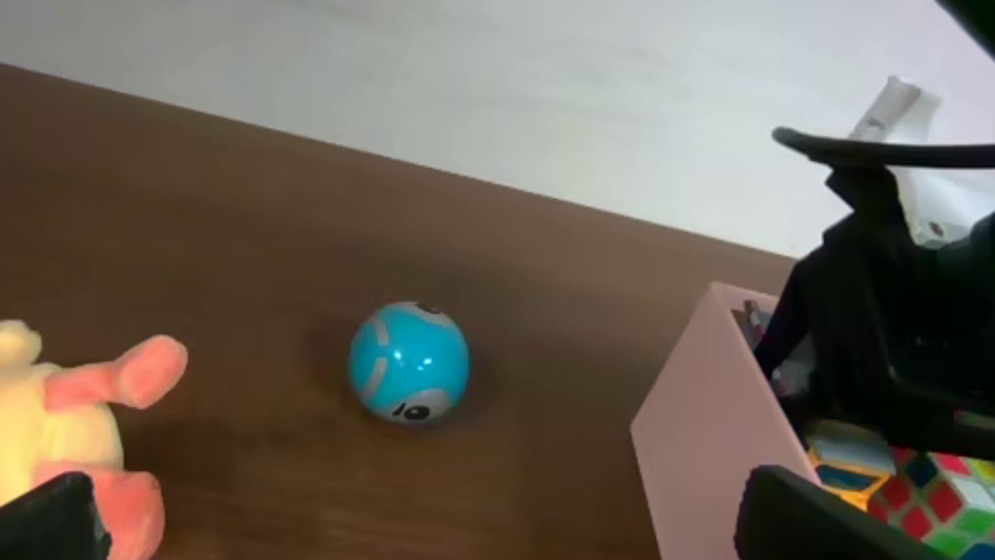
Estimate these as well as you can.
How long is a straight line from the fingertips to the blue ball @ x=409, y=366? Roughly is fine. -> About 22 centimetres
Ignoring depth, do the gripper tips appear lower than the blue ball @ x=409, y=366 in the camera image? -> Yes
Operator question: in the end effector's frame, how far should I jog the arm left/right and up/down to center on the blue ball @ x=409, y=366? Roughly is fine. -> 1 centimetre to the left, 11 centimetres down
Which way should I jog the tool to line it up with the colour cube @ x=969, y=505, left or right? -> Right
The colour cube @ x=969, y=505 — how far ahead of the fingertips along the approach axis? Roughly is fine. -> About 15 centimetres
